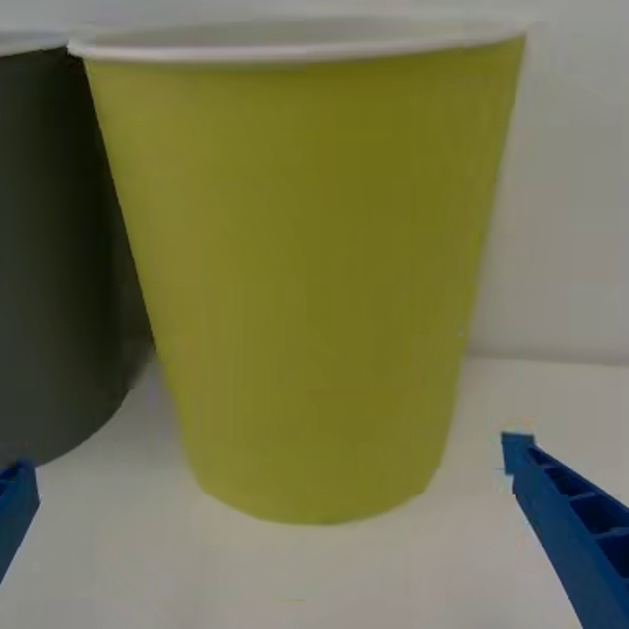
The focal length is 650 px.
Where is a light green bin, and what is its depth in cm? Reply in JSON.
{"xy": [311, 270], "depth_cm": 25.1}
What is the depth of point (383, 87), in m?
0.210
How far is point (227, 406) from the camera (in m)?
0.300
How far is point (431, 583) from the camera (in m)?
0.286
